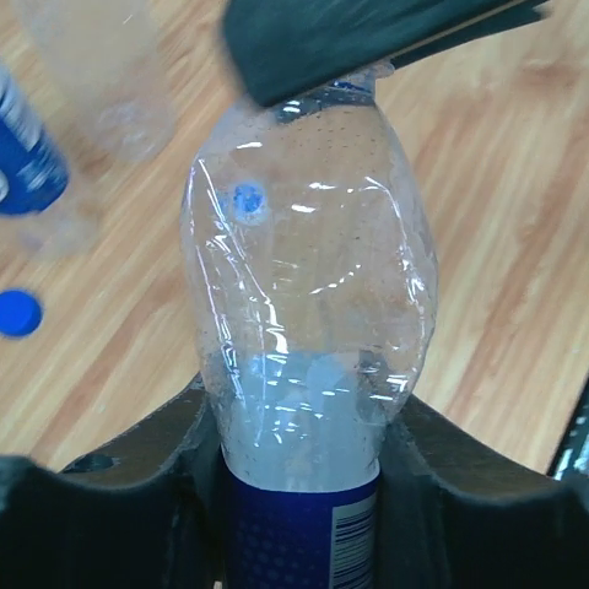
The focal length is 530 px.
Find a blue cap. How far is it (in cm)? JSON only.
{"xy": [12, 313], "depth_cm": 33.0}
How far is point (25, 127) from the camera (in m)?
0.251
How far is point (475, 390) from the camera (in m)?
0.332
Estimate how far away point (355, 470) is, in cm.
9.4
